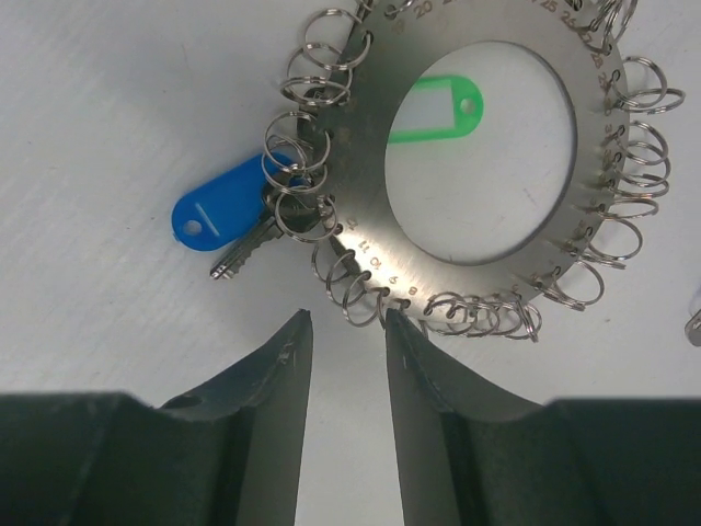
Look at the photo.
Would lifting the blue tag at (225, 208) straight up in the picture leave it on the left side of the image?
yes

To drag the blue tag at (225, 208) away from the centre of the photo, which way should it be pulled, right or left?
left

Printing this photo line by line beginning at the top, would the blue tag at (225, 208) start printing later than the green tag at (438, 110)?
yes

